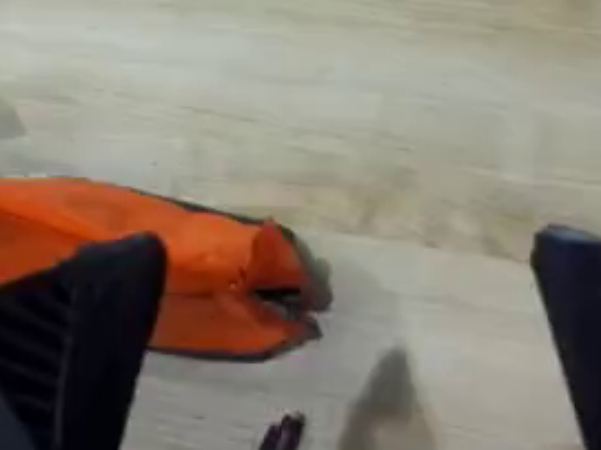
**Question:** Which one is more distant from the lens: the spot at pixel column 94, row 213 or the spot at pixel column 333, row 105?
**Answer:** The spot at pixel column 333, row 105

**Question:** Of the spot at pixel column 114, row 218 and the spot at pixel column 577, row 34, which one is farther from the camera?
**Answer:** The spot at pixel column 577, row 34

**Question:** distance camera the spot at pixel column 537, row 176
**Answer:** 45.5cm

